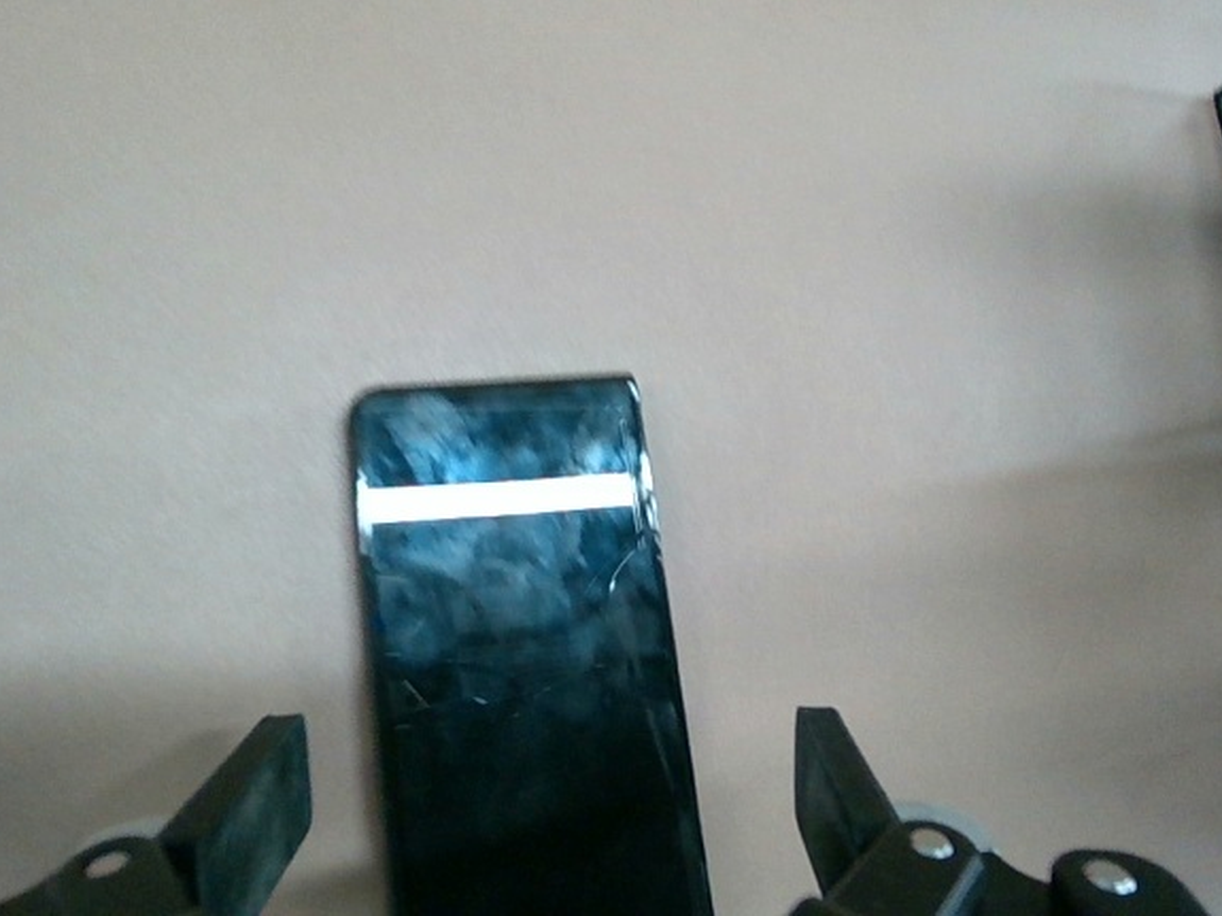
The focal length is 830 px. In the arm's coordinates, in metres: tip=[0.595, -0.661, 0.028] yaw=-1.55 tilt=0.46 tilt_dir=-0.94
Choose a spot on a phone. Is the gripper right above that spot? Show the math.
Phone: at (517, 638)
Going straight down, the gripper lands at: (520, 705)
Gap right in the image ≈ 0.000 m
Gap up in the image ≈ 0.015 m
Image right, in the arm's axes = (cos(yaw), sin(yaw)) = (cos(-1.55), sin(-1.55)) = (0.021, -1.000)
Image up, in the arm's axes = (-sin(yaw), cos(yaw)) = (1.000, 0.021)
Move = gap right × image right + gap up × image up = 0.000 × (0.021, -1.000) + 0.015 × (1.000, 0.021) = (0.015, 0.000) m
New position = tip + move = (0.595, -0.661) + (0.015, 0.000) = (0.610, -0.661) m
Length of the move = √(0.015² + 0.000²) = 0.015 m
Lined up (within 0.02 m)? 0.015 < 0.02, so yes
